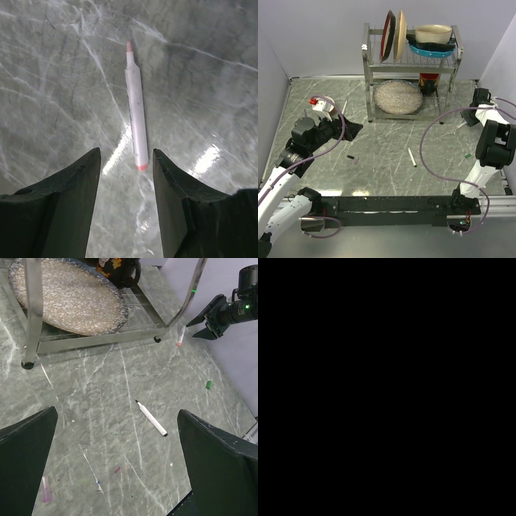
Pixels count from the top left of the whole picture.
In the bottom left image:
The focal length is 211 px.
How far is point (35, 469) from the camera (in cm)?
11.5
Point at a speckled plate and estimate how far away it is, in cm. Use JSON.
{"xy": [67, 295], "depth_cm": 48.5}
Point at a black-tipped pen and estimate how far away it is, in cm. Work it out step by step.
Position in the image: (150, 418)
Endpoints: (135, 400), (166, 436)
Span in pixels = sqrt((166 - 135)**2 + (436 - 400)**2) = 48 px
Real span ~ 11.2 cm
Depth = focal length * real span / span in pixels = 211 * 11.2 / 48 = 49.2 cm
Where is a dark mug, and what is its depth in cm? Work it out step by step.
Position in the image: (118, 269)
Endpoints: (100, 273), (139, 273)
Span in pixels = 139 - 100 = 39 px
Real span ~ 11.0 cm
Depth = focal length * real span / span in pixels = 211 * 11.0 / 39 = 59.5 cm
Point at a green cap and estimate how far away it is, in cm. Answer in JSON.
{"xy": [208, 385], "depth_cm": 67.0}
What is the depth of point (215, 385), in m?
0.692
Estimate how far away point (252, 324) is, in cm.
69.0
